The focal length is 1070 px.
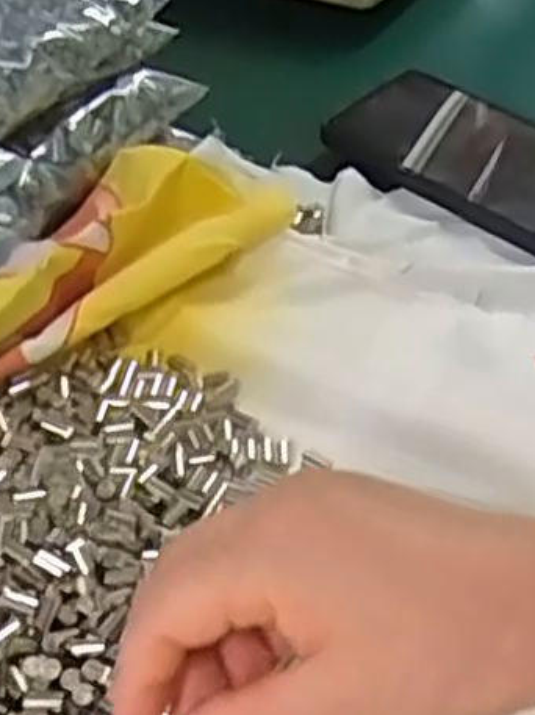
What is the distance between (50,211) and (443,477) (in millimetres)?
195

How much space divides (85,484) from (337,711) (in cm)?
14.6

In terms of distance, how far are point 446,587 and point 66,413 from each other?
0.626 feet

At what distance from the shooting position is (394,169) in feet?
1.683

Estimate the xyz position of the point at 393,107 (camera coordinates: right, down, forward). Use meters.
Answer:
(0.065, -0.130, 0.552)

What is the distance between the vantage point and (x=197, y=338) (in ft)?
1.416

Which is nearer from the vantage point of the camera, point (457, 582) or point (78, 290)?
point (457, 582)

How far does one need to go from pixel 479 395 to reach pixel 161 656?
7.43 inches

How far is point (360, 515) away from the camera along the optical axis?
0.860 feet

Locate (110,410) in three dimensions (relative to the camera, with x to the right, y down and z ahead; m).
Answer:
(-0.058, 0.020, 0.400)

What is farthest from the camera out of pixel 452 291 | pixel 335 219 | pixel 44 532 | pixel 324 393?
pixel 335 219

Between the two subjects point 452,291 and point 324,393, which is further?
point 452,291

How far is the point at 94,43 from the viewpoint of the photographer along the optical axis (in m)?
0.458

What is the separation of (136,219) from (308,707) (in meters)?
0.238

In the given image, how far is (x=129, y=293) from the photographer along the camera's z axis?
16.72 inches

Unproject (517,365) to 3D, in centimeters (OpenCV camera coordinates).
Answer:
(9.9, 0.3, 42.1)

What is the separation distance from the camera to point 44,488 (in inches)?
14.18

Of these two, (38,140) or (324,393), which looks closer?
(324,393)

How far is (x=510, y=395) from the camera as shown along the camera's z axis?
0.408m

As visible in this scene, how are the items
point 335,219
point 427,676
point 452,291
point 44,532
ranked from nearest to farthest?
1. point 427,676
2. point 44,532
3. point 452,291
4. point 335,219

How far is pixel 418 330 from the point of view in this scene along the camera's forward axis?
0.437 m

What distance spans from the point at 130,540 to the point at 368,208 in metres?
0.227

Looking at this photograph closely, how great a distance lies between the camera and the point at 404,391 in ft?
1.340
